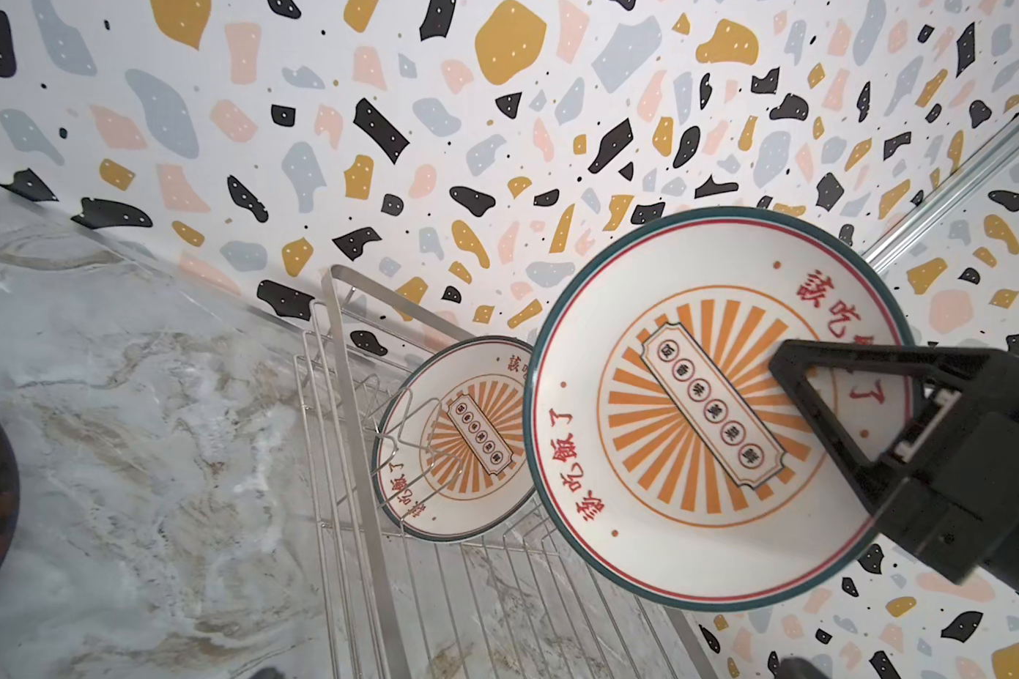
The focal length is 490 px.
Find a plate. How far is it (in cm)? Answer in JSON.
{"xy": [692, 488], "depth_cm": 23.6}
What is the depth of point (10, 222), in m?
0.34
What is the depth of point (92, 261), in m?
0.37
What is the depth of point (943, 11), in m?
0.56
